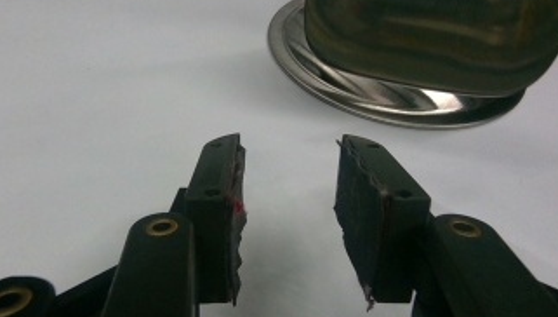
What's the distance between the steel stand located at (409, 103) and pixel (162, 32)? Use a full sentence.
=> The steel stand located at (409, 103) and pixel (162, 32) are 14.9 centimeters apart.
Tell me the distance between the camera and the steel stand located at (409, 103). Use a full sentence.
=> As far as I can tell, the steel stand located at (409, 103) is 19.0 centimeters from the camera.
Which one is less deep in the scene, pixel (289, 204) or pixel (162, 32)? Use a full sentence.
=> Of the two, pixel (289, 204) and pixel (162, 32), the one nearest the camera is pixel (289, 204).
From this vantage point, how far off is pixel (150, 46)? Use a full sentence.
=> Pixel (150, 46) has a depth from the camera of 21.5 centimeters.
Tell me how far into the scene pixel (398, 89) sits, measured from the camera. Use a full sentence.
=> The range from the camera to pixel (398, 89) is 19.6 centimeters.
